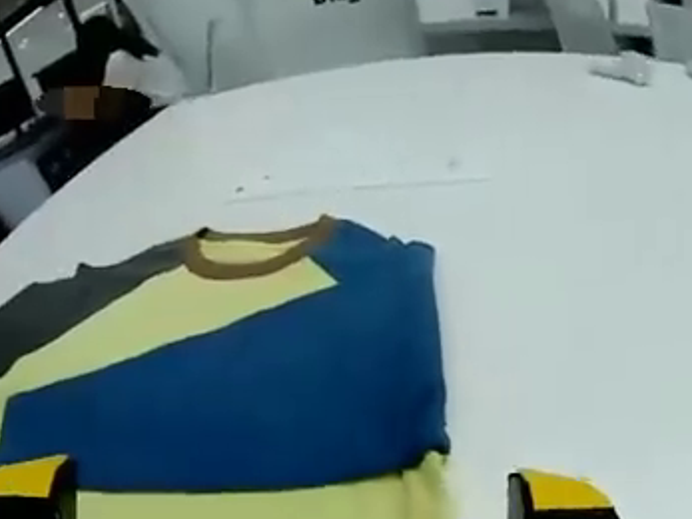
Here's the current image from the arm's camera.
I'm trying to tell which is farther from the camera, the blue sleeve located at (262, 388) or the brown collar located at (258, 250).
brown collar
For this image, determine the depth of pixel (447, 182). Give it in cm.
38.7
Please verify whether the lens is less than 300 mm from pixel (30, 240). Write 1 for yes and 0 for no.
0
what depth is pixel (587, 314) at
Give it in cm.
23.0
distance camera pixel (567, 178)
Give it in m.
0.357
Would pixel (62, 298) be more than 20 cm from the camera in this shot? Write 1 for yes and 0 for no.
1
